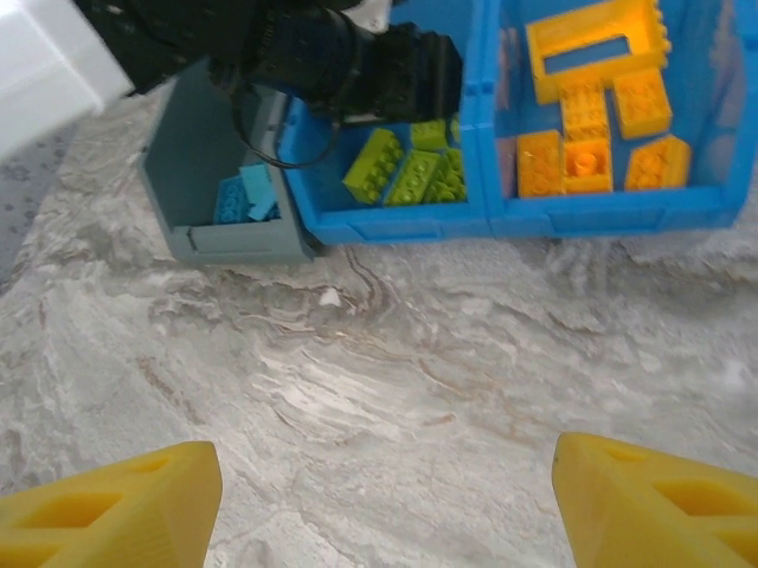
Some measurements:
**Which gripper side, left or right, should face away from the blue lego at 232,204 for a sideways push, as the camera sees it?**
right

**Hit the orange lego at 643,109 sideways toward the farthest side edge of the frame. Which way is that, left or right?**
left

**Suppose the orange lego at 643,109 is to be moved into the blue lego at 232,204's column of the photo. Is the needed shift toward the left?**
yes

